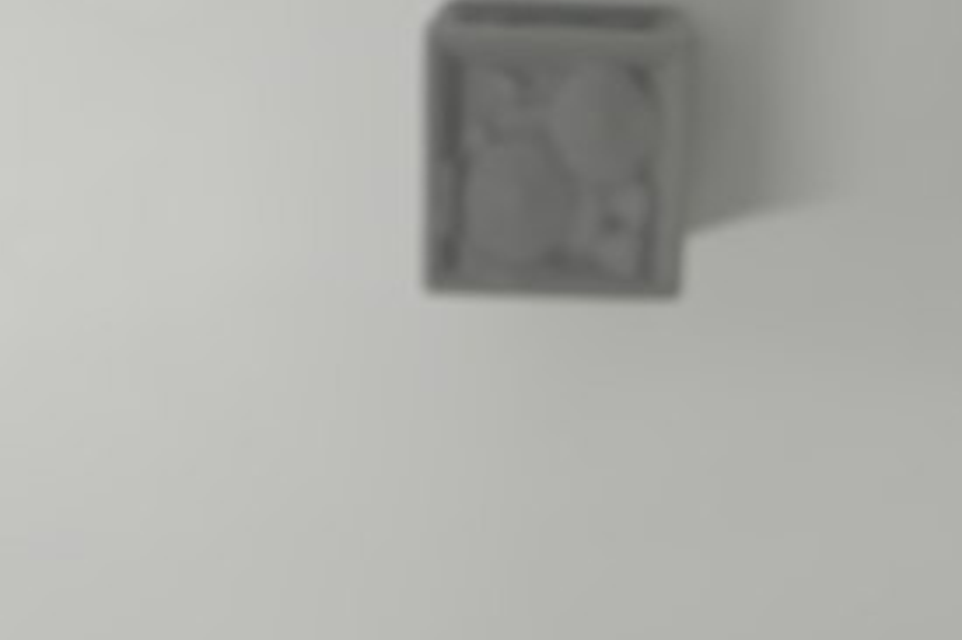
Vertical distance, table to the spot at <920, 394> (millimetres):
0
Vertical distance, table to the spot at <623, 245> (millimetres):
50
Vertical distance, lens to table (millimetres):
405
